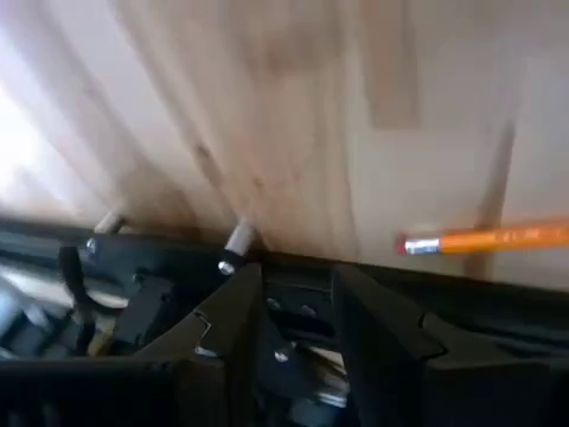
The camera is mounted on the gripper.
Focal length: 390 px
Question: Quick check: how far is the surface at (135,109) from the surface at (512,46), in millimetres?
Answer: Approximately 150 mm.

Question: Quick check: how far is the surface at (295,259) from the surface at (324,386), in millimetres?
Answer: Approximately 169 mm.

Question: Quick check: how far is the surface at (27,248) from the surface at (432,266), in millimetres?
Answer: Approximately 344 mm.

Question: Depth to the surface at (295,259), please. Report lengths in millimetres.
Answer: Approximately 217 mm.

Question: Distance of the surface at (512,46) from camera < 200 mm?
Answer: Yes.

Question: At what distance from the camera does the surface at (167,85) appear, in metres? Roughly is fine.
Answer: Approximately 0.16 m.

